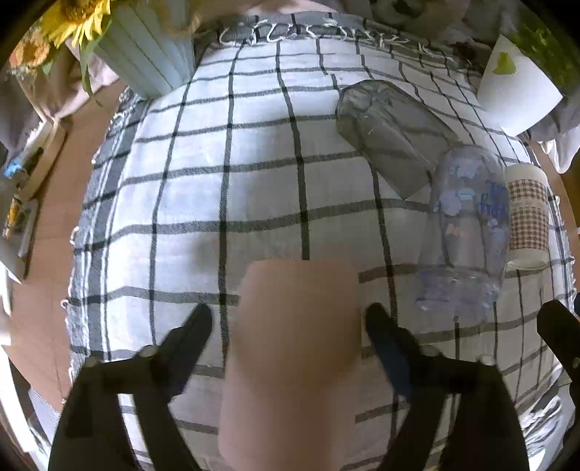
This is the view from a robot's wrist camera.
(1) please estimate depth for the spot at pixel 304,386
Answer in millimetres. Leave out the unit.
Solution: 88
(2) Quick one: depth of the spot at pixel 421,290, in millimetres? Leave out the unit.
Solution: 121
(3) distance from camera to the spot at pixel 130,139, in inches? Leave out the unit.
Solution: 7.9
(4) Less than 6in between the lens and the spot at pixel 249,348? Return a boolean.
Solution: true
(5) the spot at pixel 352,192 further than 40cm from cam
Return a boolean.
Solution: false
